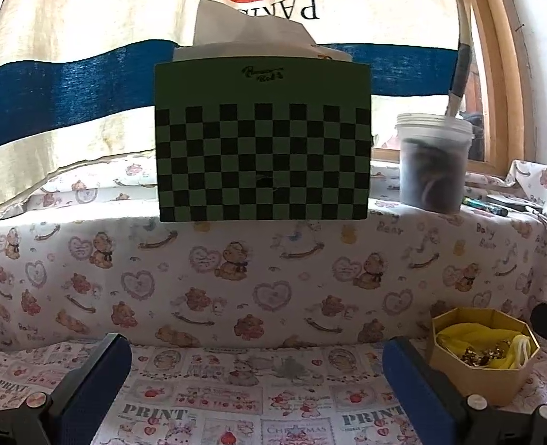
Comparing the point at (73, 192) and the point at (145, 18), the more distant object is the point at (73, 192).
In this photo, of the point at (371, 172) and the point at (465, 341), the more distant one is the point at (371, 172).
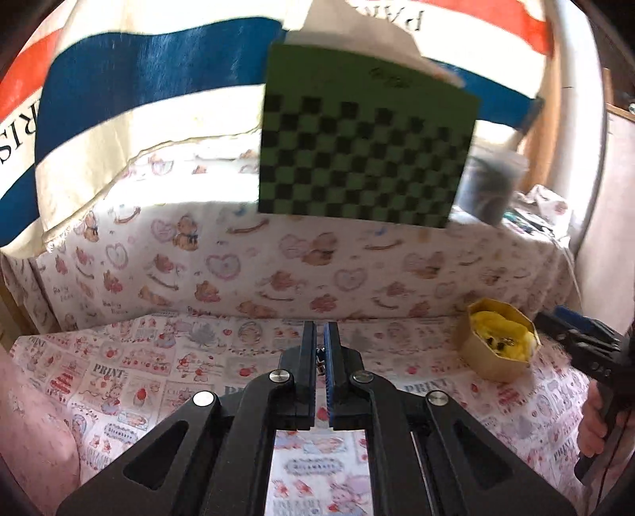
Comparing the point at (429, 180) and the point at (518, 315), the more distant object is the point at (518, 315).
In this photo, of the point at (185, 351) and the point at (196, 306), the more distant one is the point at (196, 306).
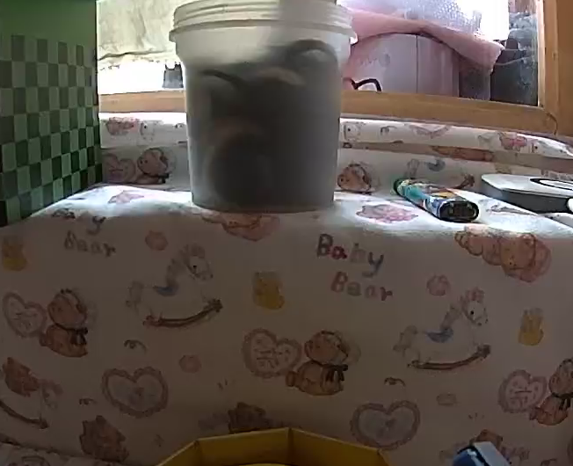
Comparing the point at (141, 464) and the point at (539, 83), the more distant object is the point at (539, 83).
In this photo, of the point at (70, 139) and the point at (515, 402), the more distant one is the point at (70, 139).
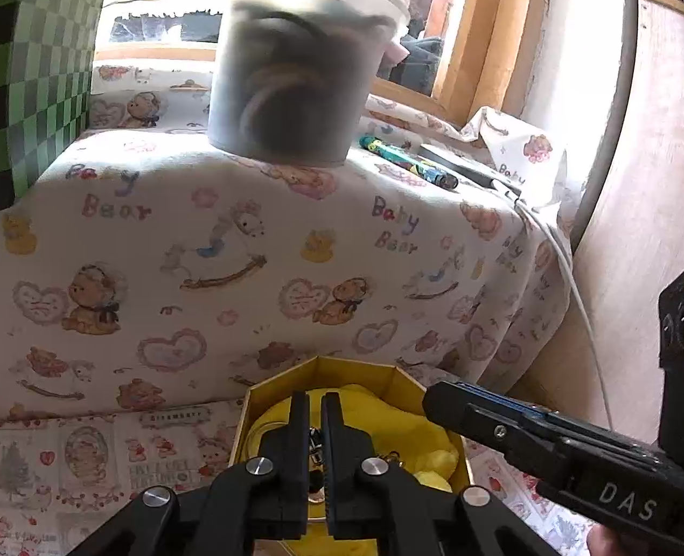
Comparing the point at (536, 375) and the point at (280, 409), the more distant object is the point at (536, 375).
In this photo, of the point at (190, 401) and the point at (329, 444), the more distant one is the point at (190, 401).
